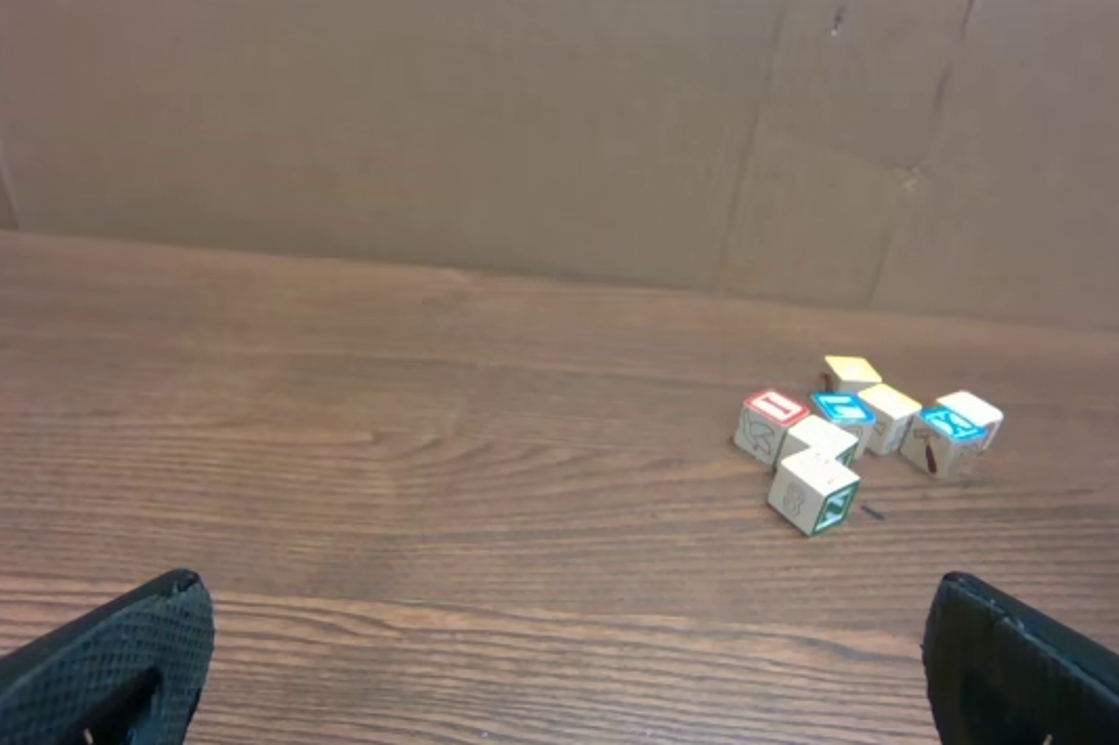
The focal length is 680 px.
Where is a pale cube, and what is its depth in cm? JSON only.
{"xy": [773, 412], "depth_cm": 40.4}
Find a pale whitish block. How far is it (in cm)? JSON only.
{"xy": [815, 483], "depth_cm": 34.9}
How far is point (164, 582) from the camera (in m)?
0.088
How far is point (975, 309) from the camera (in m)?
0.641
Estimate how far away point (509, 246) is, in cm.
62.0
